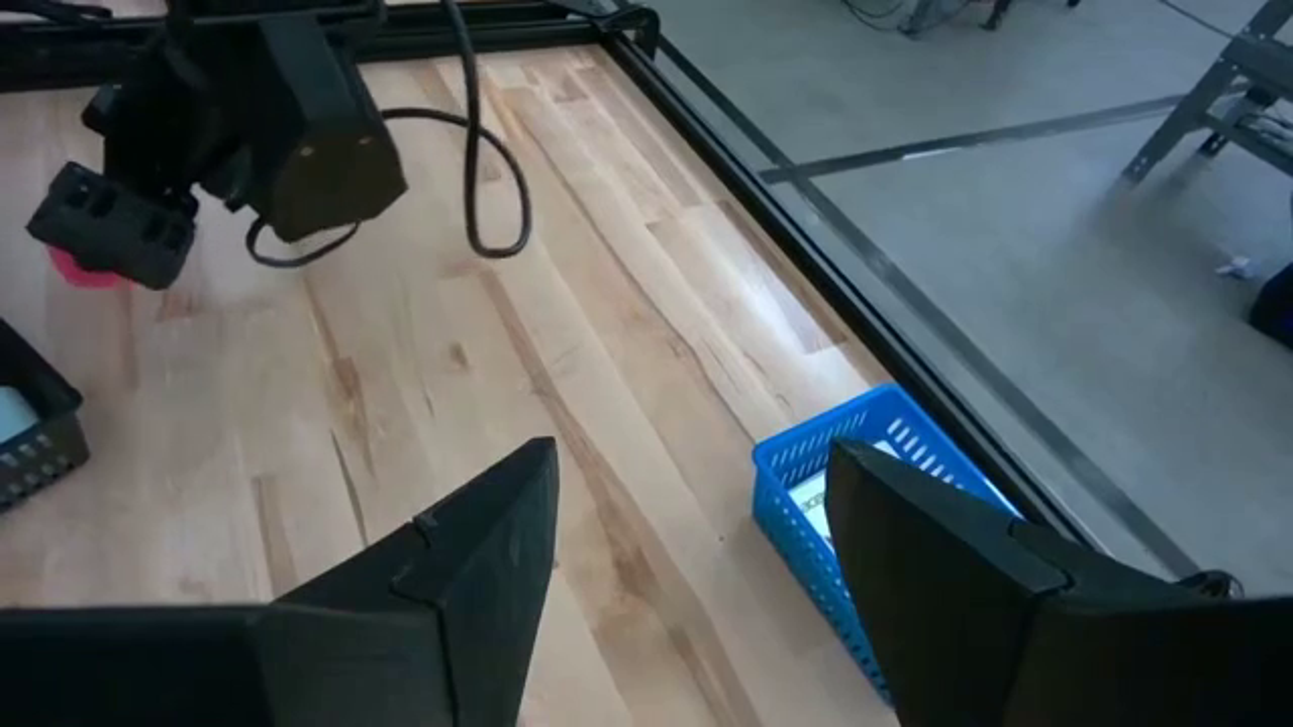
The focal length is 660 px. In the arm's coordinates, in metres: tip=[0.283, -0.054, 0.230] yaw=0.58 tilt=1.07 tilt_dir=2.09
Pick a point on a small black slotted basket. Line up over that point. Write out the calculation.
Small black slotted basket: pixel (43, 453)
Where the gripper would land: below the image
Offset right in the image: about -0.270 m
Offset up in the image: about 0.105 m
Image right, in the arm's axes = (cos(yaw), sin(yaw)) = (cos(0.58), sin(0.58)) = (0.836, 0.548)
Image up, in the arm's axes = (-sin(yaw), cos(yaw)) = (-0.548, 0.836)
Move = offset right * image right + offset up * image up = -0.270 * (0.836, 0.548) + 0.105 * (-0.548, 0.836) = (-0.283, -0.060) m
Target = tip + move = (0.283, -0.054) + (-0.283, -0.060) = (0.000, -0.114) m
Length of the move = sqrt((-0.283)^2 + (-0.060)^2) = 0.289 m
Lined up to begin with (within 0.02 m)? 0.289 >= 0.02, so no
